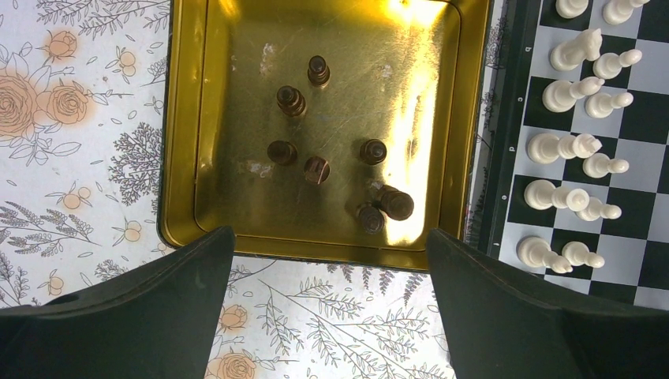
Tool tip moves 2 cm along its heading. Still short of the chessboard at <628, 240> afterwards? Answer yes or no.
yes

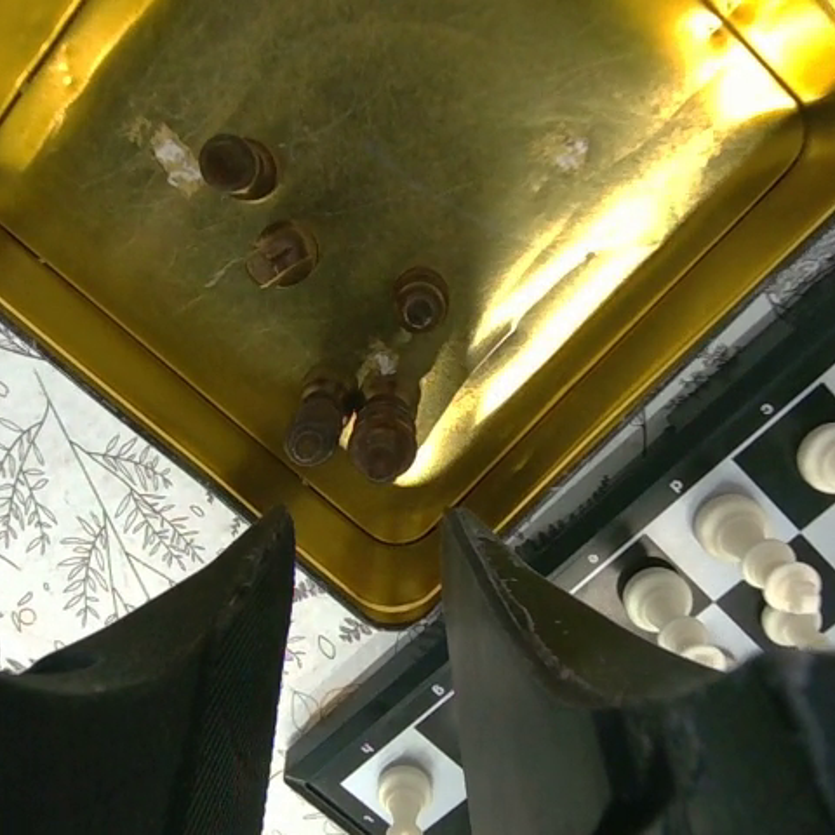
Tool tip moves 5 cm along its heading. Still short of the shallow gold tin at <583, 152> afterwards? Answer yes or no.
yes

